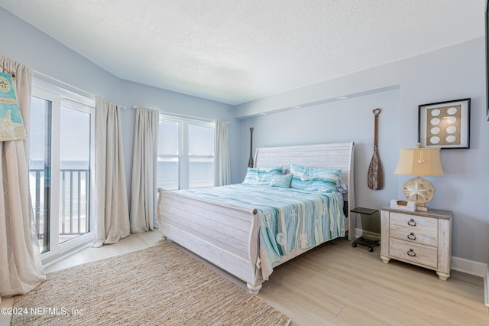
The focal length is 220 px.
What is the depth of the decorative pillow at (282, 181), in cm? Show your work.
Edge pixels: (270, 180), (291, 180)
Physical span ≈ 37.3 cm
Span in the image = 291 − 270 = 21 px
Depth = focal length × physical span / span in the image = 220 × 37.3 / 21 = 390.8 cm
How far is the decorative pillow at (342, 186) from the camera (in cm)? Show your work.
Edge pixels: (341, 177), (342, 193)
Physical span ≈ 25.9 cm
Span in the image = √((342 − 341)² + (193 − 177)²) = 16 px
Depth = focal length × physical span / span in the image = 220 × 25.9 / 16 = 356.1 cm
